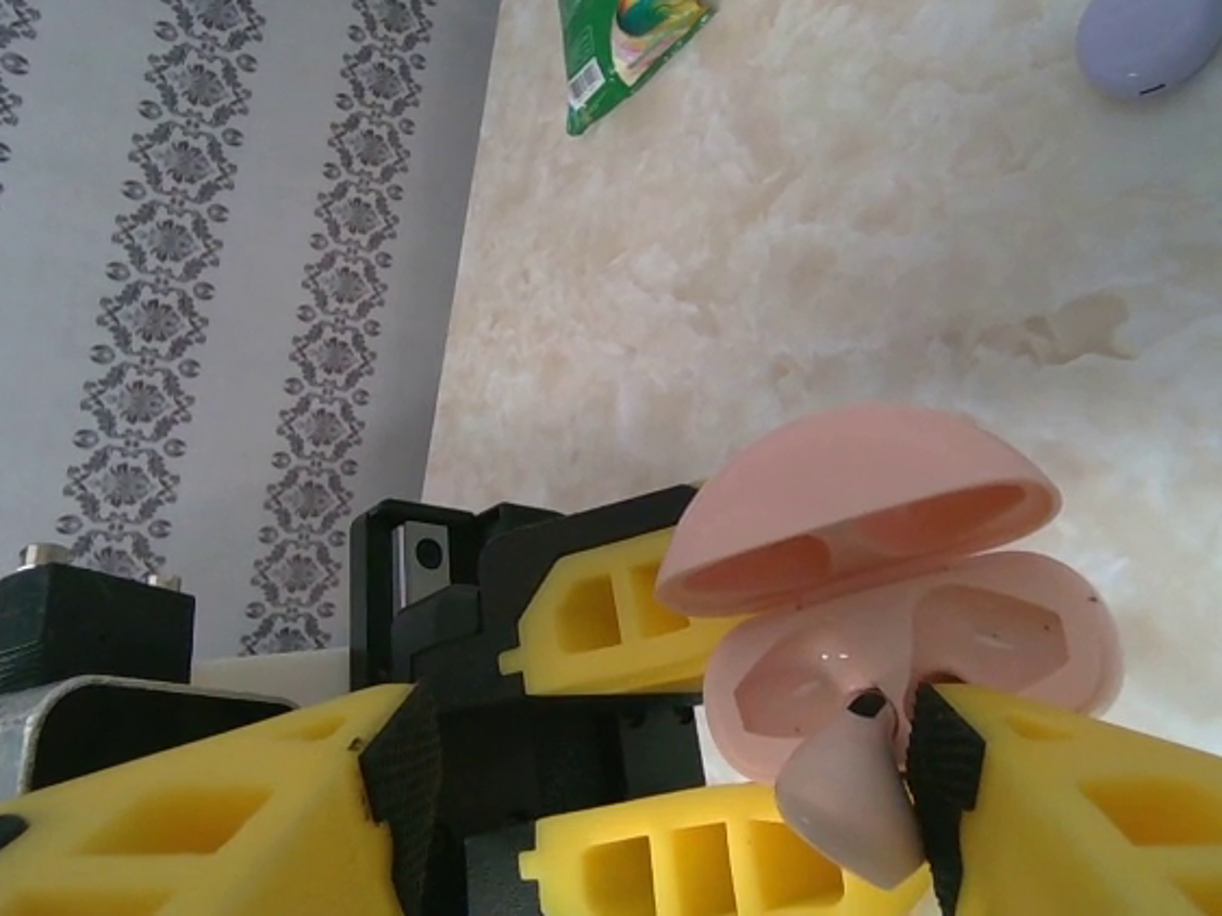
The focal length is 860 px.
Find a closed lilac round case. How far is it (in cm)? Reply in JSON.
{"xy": [1151, 27], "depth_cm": 30.5}
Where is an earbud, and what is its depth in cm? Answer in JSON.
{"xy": [856, 808], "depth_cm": 8.6}
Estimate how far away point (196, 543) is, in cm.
63.7
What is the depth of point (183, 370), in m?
0.63
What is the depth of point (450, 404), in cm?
68.9
